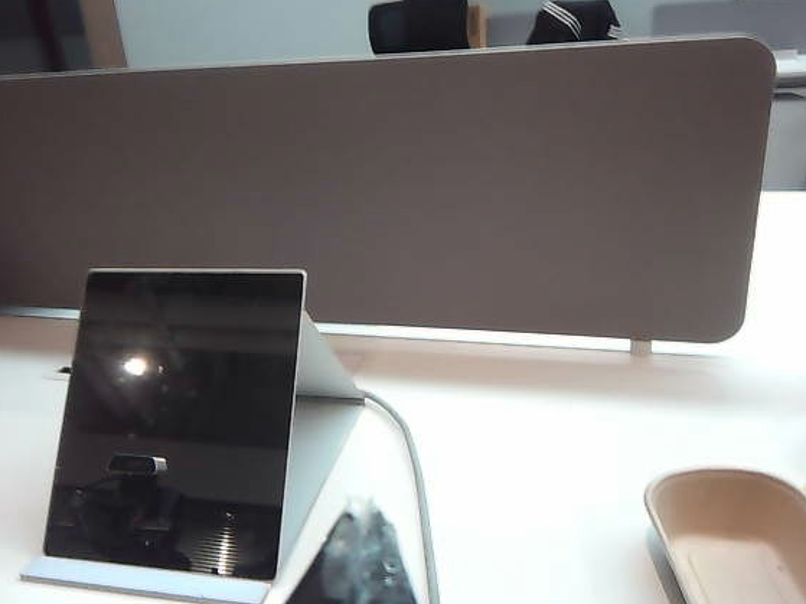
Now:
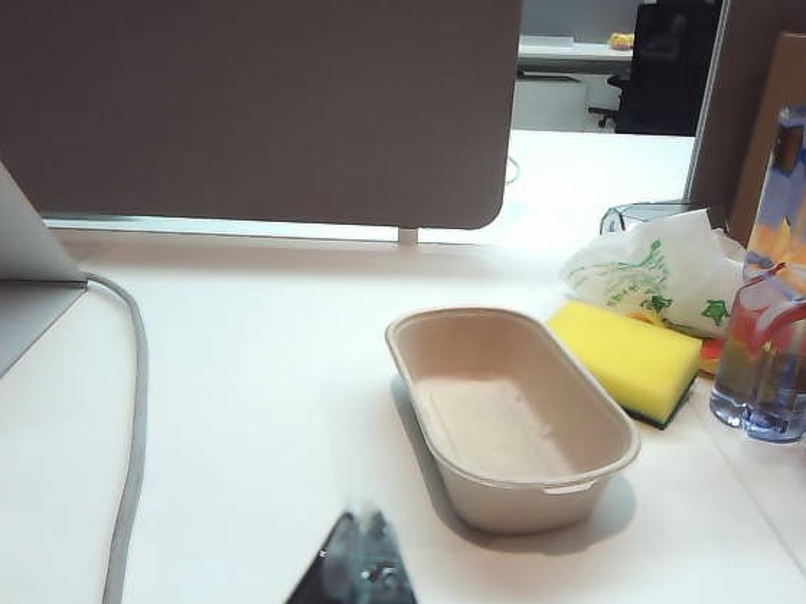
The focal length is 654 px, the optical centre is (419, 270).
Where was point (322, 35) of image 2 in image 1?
[561, 173]
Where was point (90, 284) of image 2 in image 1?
[367, 401]
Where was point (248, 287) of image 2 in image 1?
[496, 406]
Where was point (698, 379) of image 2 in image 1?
out of view
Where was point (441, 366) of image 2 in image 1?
[697, 524]
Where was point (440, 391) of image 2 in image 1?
[698, 552]
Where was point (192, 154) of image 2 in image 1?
[442, 276]
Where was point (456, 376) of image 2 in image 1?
[712, 535]
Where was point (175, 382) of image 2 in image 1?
[452, 517]
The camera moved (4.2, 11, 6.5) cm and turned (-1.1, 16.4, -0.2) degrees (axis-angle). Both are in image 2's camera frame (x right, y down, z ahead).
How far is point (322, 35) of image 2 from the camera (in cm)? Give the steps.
Match in image 1: (561, 173)
Lens distortion: small
Without the rotation = (561, 173) rotated by (1.1, -16.4, 0.2) degrees = (372, 162)
Parallax in y = 162 - 35 = 127 px
Pixels from centre = 162 - 270 = -108 px
Depth = (focal length × move down - pixels from centre × move ahead) / parallax = (654 × 11 - (-108) × 6.5) / 127 = (7194 - (-702)) / 127 = 7896 / 127 = 62.2 cm
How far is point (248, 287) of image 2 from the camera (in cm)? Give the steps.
Match in image 1: (496, 406)
Lens distortion: small
Without the rotation = (496, 406) rotated by (1.1, -16.4, 0.2) degrees = (307, 394)
Parallax in y = 394 - 287 = 107 px
Pixels from centre = 394 - 270 = 124 px
Depth = (focal length × move down - pixels from centre × move ahead) / parallax = (654 × 11 - 124 × 6.5) / 107 = (7194 - 806) / 107 = 6388 / 107 = 59.7 cm
